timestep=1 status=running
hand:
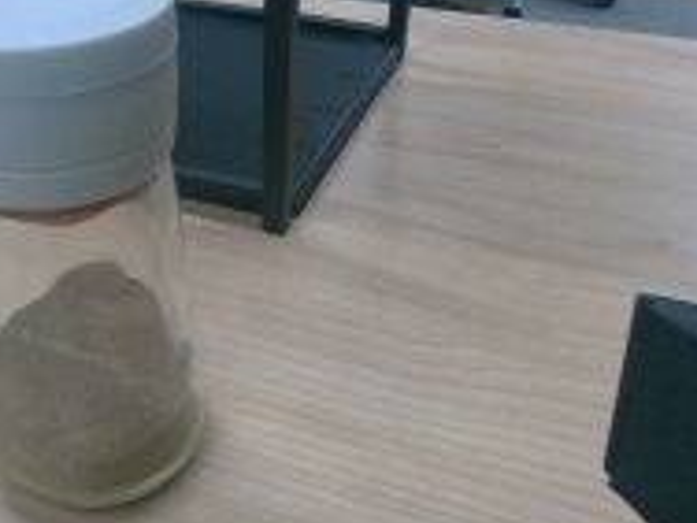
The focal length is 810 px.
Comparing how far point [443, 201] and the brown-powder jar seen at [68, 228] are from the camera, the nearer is the brown-powder jar seen at [68, 228].
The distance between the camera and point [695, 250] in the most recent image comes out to 13.7 inches.
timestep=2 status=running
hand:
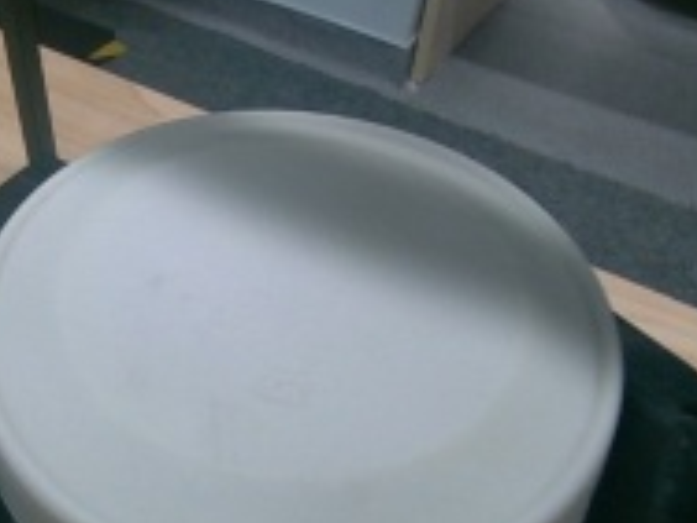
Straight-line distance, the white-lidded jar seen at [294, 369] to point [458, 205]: 1.2 inches.
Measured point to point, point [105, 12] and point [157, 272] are 75.4 inches apart.
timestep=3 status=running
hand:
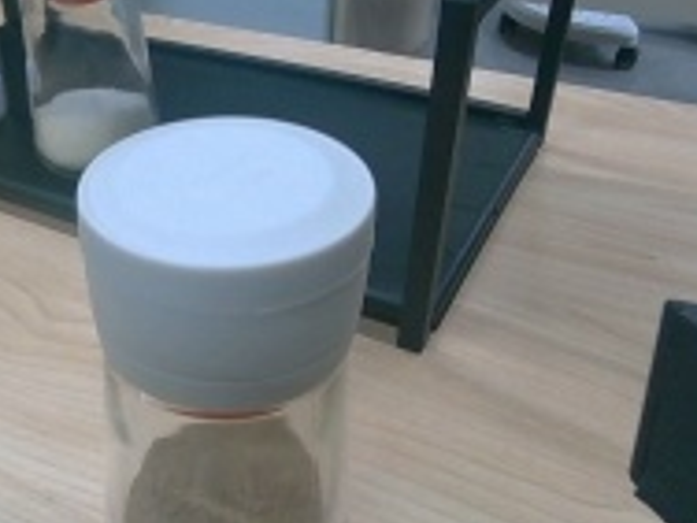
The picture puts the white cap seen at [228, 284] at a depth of 5.1 inches.
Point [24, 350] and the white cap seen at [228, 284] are 8.3 inches apart.
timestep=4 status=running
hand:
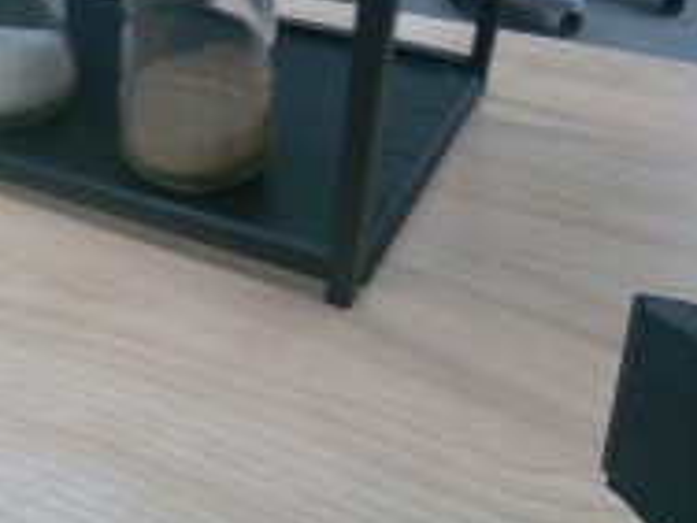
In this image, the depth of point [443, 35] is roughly 19.3 inches.
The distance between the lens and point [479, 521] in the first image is 9.0 inches.
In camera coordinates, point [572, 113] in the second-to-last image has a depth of 19.9 inches.
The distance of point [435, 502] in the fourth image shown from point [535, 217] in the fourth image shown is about 6.0 inches.
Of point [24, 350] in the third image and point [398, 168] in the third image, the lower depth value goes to point [24, 350] in the third image.
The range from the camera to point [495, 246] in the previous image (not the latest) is 15.2 inches.
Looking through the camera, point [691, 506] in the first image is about 3.6 inches away.
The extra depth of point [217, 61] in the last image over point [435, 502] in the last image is 2.8 inches.
